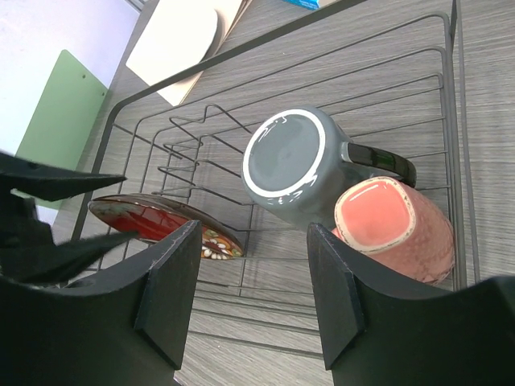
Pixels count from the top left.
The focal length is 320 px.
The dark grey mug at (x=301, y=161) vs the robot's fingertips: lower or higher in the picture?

In the picture, the dark grey mug at (x=301, y=161) appears higher than the robot's fingertips.

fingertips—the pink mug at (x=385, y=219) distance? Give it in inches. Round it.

Around 3 in, I'd say.

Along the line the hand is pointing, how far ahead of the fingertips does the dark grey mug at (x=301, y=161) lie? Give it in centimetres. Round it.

7 cm from the fingertips.

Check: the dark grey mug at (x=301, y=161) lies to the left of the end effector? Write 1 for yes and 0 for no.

0

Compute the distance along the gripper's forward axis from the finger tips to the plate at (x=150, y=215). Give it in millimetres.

Roughly 82 mm.

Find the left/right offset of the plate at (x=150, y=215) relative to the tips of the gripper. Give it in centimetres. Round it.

Should be 9 cm left.

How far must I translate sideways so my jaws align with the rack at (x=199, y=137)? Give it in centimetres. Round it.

Estimate: 9 cm left.

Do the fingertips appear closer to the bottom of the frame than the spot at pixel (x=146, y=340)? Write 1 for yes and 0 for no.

0.

